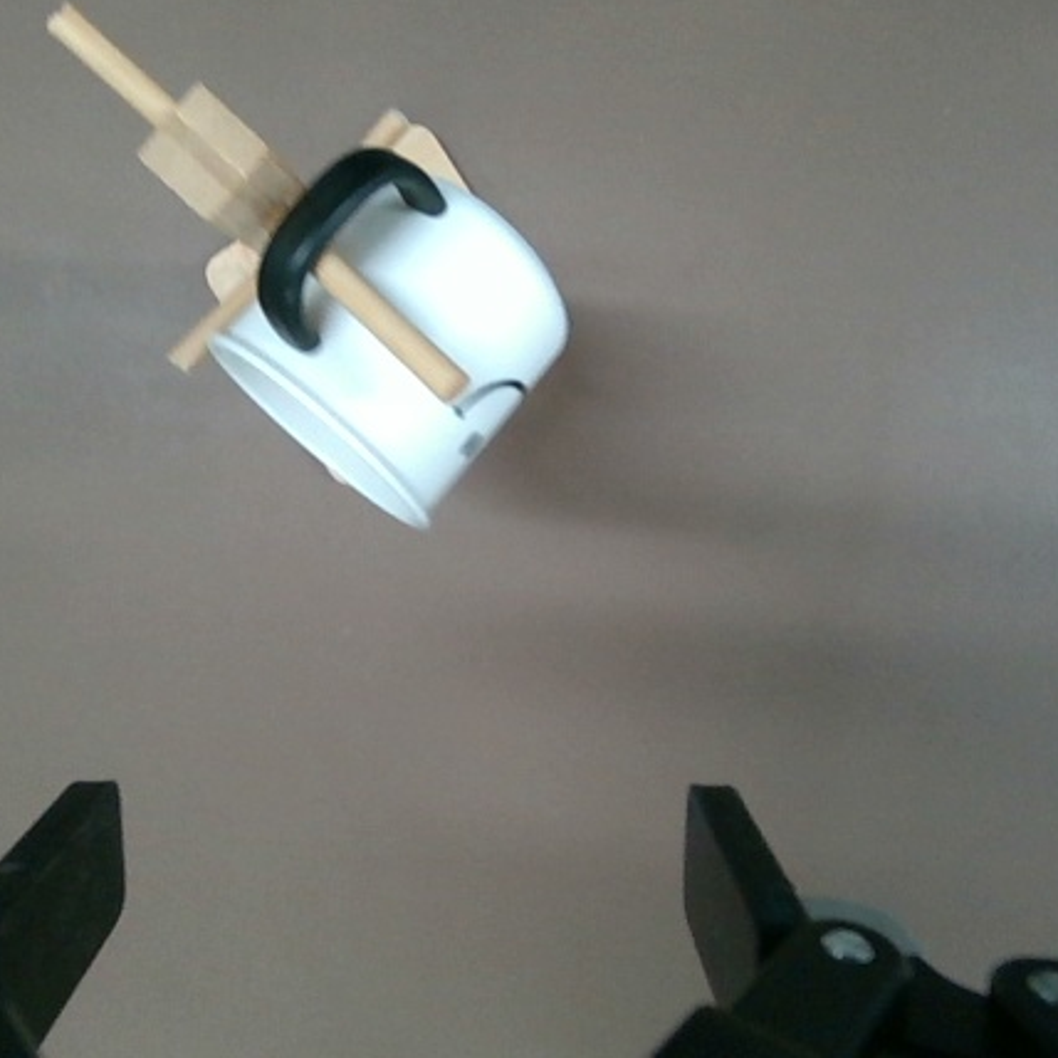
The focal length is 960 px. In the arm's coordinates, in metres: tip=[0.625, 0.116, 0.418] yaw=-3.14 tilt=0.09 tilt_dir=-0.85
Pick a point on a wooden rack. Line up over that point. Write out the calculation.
Wooden rack: pixel (223, 156)
Going straight down, the gripper lands at: (491, 564)
Gap right in the picture ≈ -0.054 m
Gap up in the picture ≈ 0.143 m
Picture right, in the arm's axes = (cos(yaw), sin(yaw)) = (cos(-3.14), sin(-3.14)) = (-1.000, -0.002)
Picture up, in the arm's axes = (-sin(yaw), cos(yaw)) = (0.002, -1.000)
Move = gap right × picture right + gap up × picture up = -0.054 × (-1.000, -0.002) + 0.143 × (0.002, -1.000) = (0.054, -0.143) m
New position = tip + move = (0.625, 0.116) + (0.054, -0.143) = (0.679, -0.027) m
Distance to move = √(0.054² + (-0.143)²) = 0.153 m
Lined up before the move (within 0.02 m)? 0.153 ≥ 0.02, so no
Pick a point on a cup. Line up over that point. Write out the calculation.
Cup: pixel (483, 302)
Going straight down, the gripper lands at: (491, 564)
Gap right in the picture ≈ 0.009 m
Gap up in the picture ≈ 0.114 m
Picture right, in the arm's axes = (cos(yaw), sin(yaw)) = (cos(-3.14), sin(-3.14)) = (-1.000, -0.002)
Picture up, in the arm's axes = (-sin(yaw), cos(yaw)) = (0.002, -1.000)
Move = gap right × picture right + gap up × picture up = 0.009 × (-1.000, -0.002) + 0.114 × (0.002, -1.000) = (-0.009, -0.114) m
New position = tip + move = (0.625, 0.116) + (-0.009, -0.114) = (0.616, 0.002) m
Distance to move = √((-0.009)² + (-0.114)²) = 0.114 m
Lined up before the move (within 0.02 m)? 0.114 ≥ 0.02, so no
